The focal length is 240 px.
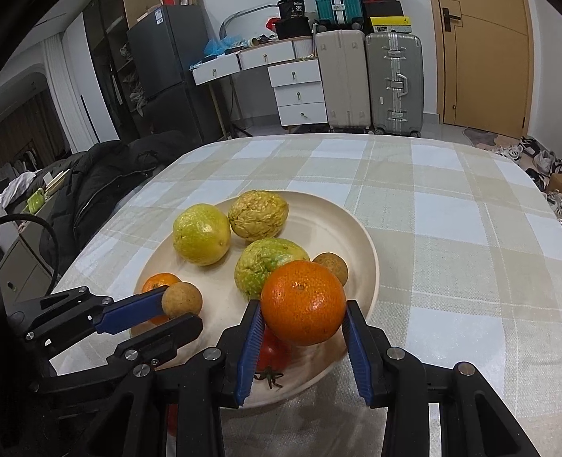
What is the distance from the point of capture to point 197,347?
0.542ft

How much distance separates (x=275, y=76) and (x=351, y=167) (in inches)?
80.78

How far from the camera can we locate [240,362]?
0.071 m

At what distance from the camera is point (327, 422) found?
11.0cm

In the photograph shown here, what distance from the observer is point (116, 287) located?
0.813ft

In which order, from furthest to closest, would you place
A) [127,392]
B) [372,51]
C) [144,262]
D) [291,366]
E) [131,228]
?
[372,51] → [131,228] → [144,262] → [291,366] → [127,392]

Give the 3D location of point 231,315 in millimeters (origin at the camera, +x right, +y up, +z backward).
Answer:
(-41, -69, -183)

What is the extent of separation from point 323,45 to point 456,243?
210.2 centimetres

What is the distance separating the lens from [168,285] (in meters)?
0.176

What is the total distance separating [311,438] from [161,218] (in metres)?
0.340

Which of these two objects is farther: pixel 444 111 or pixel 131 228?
pixel 444 111

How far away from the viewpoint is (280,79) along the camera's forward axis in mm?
1918

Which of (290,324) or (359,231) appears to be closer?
(290,324)

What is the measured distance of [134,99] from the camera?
93.87 inches

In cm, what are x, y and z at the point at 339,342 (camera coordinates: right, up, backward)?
(3.5, -6.9, -13.2)

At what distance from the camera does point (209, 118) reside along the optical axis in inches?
103.86

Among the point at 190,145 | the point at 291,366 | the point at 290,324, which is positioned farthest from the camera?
the point at 190,145

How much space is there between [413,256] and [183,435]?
21.0 centimetres

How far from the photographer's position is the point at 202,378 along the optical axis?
6.0 centimetres

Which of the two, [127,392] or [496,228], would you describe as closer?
[127,392]

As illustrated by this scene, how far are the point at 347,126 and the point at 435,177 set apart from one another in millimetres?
1977

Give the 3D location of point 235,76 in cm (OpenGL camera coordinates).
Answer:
(-61.3, 192.1, -260.8)

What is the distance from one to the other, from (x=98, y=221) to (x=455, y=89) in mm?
3494
